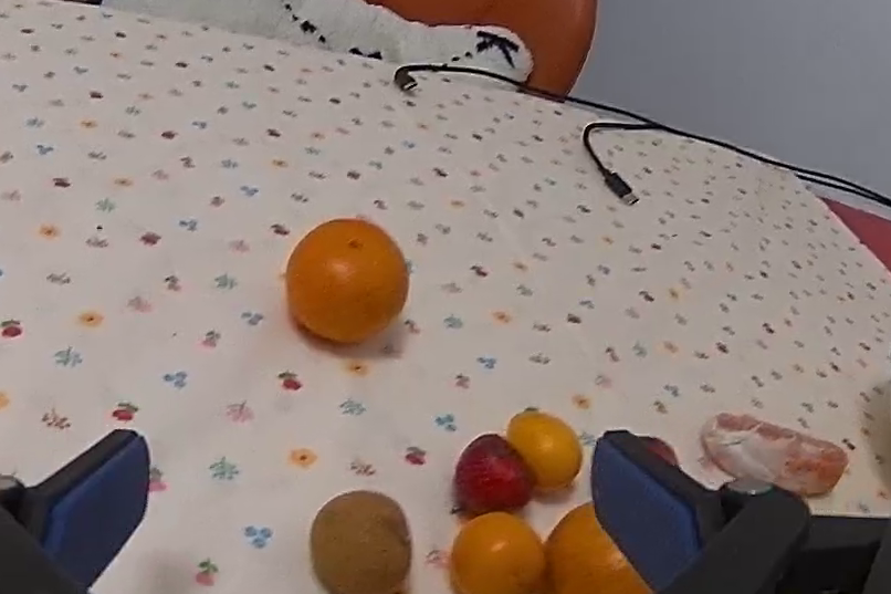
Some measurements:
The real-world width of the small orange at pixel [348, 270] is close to 4.0 cm.
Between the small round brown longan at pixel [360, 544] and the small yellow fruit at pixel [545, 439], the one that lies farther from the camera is the small yellow fruit.
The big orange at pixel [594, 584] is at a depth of 19.2 cm.
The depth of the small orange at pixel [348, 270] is 26.8 cm.
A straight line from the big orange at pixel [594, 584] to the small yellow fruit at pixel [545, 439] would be 6.2 cm long.
